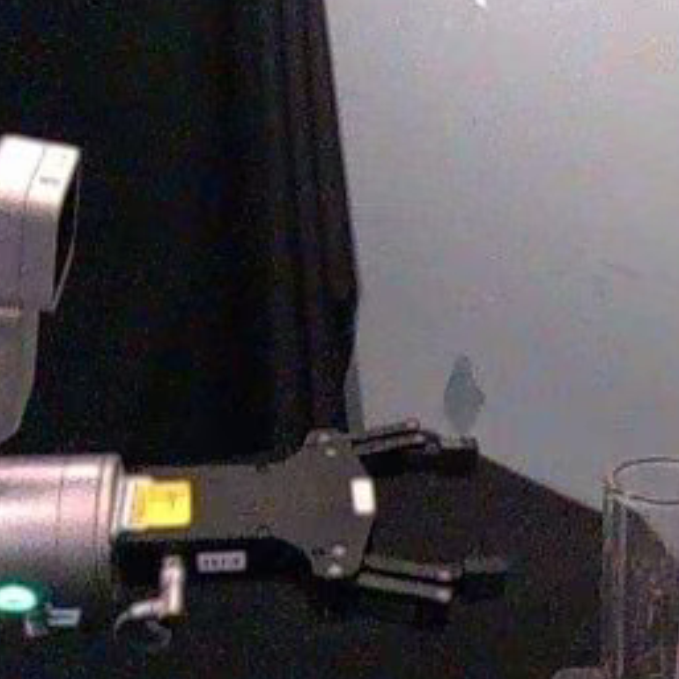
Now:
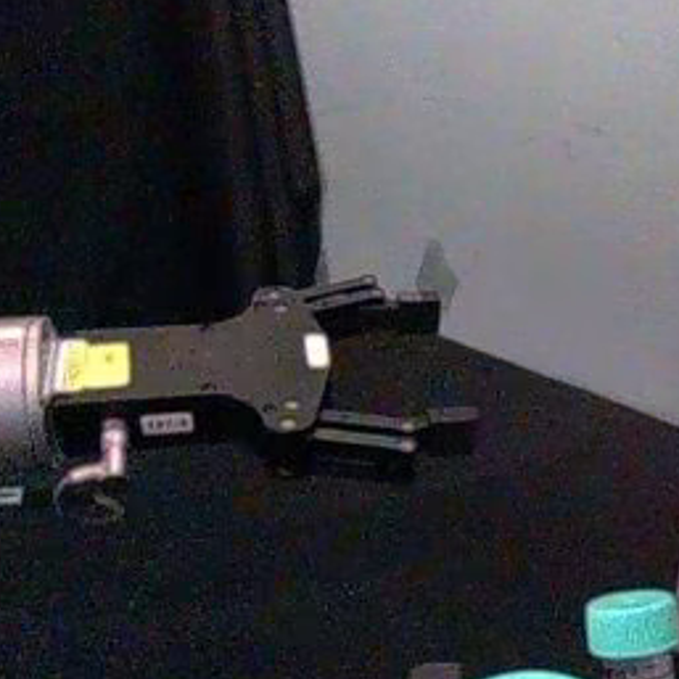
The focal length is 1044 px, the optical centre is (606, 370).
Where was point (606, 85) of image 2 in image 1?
[639, 233]
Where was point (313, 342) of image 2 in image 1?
[359, 487]
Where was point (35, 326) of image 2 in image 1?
[108, 465]
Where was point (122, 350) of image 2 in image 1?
[184, 489]
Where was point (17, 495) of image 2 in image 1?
[73, 617]
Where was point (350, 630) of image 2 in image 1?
out of view
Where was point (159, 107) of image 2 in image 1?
[211, 216]
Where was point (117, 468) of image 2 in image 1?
[176, 606]
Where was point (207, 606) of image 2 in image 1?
out of view
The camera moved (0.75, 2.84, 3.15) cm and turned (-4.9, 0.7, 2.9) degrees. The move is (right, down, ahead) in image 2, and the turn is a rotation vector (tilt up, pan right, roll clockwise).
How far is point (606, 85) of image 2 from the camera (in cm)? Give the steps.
Same point in image 1: (639, 233)
Lens distortion: small
Corrected for the turn = (639, 233) rotated by (4.9, -0.7, -2.9) degrees = (617, 140)
Parallax in y = 140 - 85 = 55 px
Pixels from centre = 140 - 370 = -230 px
Depth = (focal length * move down - pixels from centre * move ahead) / parallax = (1044 * 2.84 - (-230) * 3.15) / 55 = (2964.96 - (-724.5)) / 55 = 3689.46 / 55 = 67.1 cm
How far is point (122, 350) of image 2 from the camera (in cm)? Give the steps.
Same point in image 1: (184, 489)
Lens distortion: small
Corrected for the turn = (184, 489) rotated by (4.9, -0.7, -2.9) degrees = (176, 421)
Parallax in y = 421 - 350 = 71 px
Pixels from centre = 421 - 370 = 51 px
Depth = (focal length * move down - pixels from centre * move ahead) / parallax = (1044 * 2.84 - 51 * 3.15) / 71 = (2964.96 - 160.65) / 71 = 2804.31 / 71 = 39.5 cm
